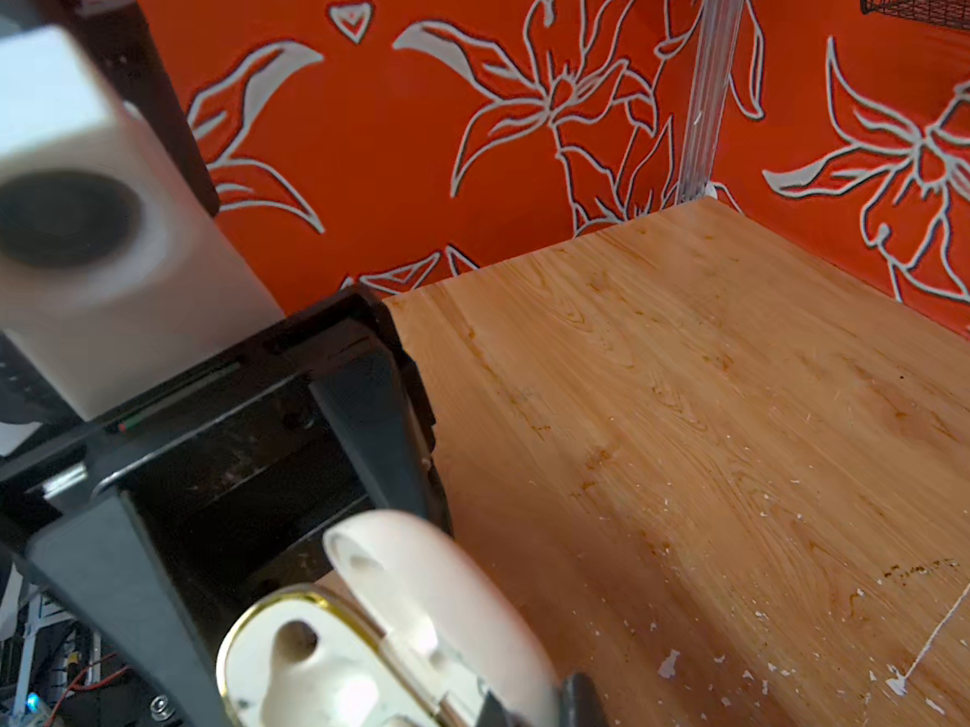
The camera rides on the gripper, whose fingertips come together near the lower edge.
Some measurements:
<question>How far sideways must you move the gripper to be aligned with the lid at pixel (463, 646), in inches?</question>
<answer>left by 0.4in</answer>
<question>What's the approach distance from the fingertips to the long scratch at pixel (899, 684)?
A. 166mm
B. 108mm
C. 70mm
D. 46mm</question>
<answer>A</answer>
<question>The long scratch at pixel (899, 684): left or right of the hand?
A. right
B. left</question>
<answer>A</answer>
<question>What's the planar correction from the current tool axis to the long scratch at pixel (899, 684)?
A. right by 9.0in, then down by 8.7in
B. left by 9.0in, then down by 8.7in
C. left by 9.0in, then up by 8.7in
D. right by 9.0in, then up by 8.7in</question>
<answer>A</answer>
